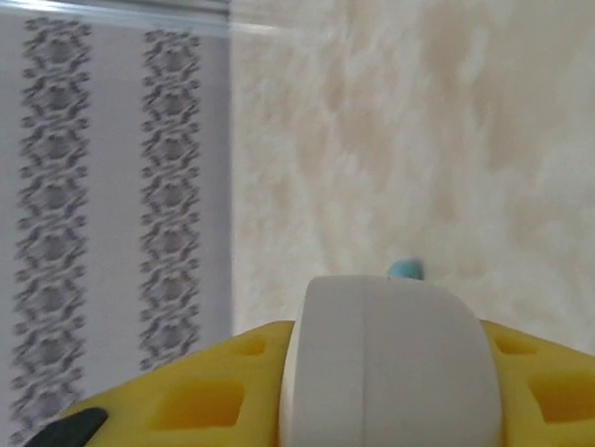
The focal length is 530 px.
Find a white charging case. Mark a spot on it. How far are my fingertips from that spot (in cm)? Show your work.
Where the fingertips would meet: pixel (375, 351), depth ≈ 9.3 cm
White charging case: pixel (389, 374), depth ≈ 6.9 cm
Ahead = object depth - fingertip depth = 6.9 - 9.3 = -2.4 cm
Right of the fingertips ≈ 0.2 cm
Down from the fingertips ≈ -0.6 cm
Distance = √(ahead² + right² + down²) = √((-2.4)² + 0.2² + (-0.6)²) = 2.5 cm
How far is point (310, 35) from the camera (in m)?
0.408
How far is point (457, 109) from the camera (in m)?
0.233
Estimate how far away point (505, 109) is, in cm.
20.5
